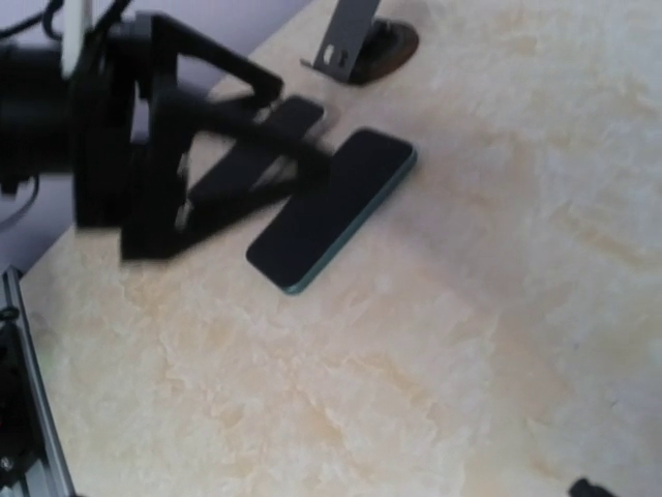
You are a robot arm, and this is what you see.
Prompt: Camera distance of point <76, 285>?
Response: 20.5 inches

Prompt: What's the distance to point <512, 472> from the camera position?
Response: 9.5 inches

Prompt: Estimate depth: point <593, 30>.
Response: 15.3 inches

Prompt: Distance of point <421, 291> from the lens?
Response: 12.9 inches

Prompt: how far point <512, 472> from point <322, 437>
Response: 4.4 inches

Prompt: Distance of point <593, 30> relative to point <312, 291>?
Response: 12.3 inches

